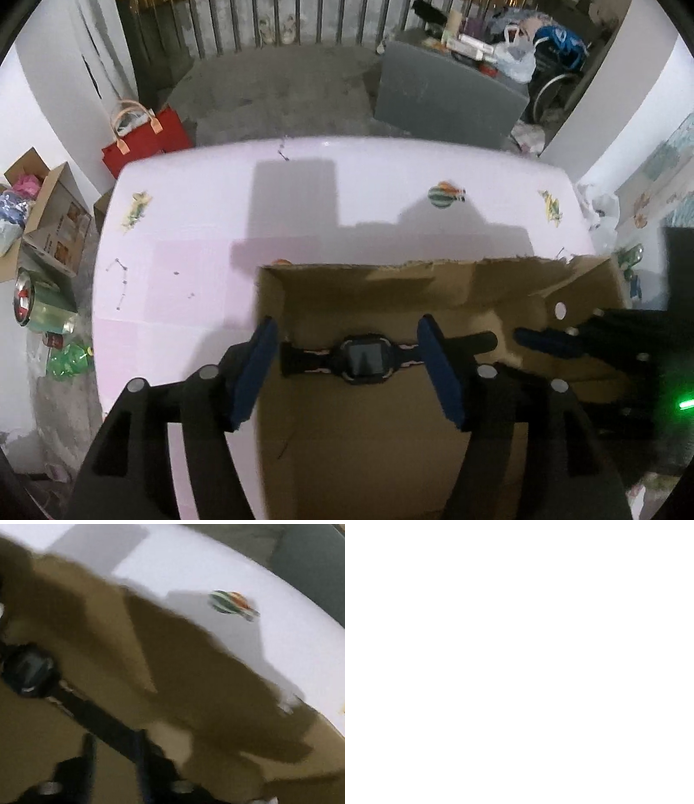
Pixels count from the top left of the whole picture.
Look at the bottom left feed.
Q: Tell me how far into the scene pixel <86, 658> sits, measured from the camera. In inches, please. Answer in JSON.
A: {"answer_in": 7.2}
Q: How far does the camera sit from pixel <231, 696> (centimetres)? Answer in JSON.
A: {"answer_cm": 12.9}
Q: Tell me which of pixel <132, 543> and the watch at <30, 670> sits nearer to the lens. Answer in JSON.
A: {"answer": "watch at <30, 670>"}
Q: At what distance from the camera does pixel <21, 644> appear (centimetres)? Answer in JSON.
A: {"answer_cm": 17.4}
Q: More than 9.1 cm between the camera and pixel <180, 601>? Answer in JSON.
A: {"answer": true}
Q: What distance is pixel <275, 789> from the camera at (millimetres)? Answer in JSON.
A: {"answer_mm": 158}
